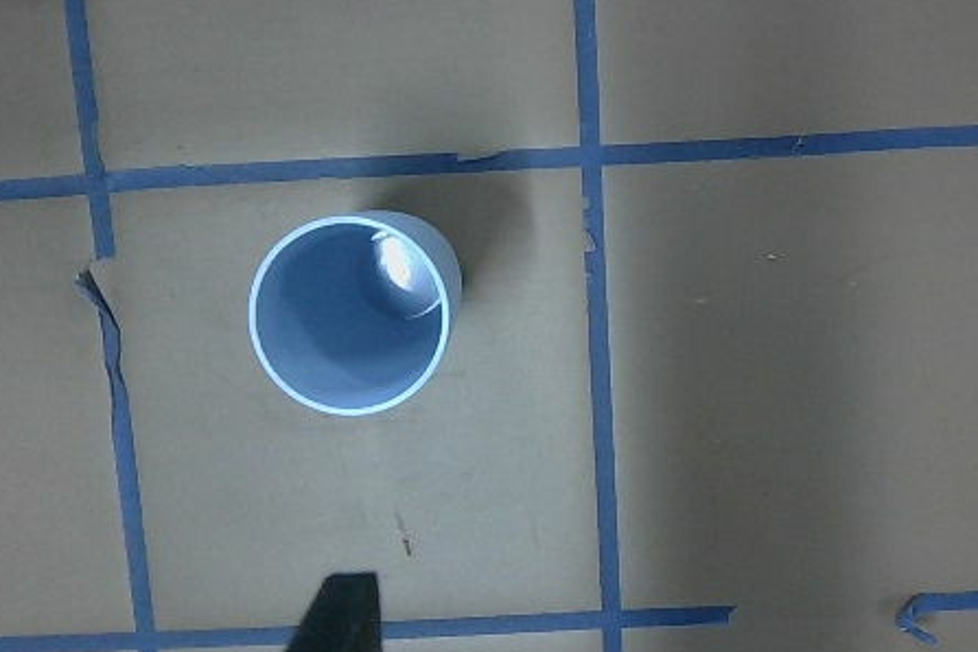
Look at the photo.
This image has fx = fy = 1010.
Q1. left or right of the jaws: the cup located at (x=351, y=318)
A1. left

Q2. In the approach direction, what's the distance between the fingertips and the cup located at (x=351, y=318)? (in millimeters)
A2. 323

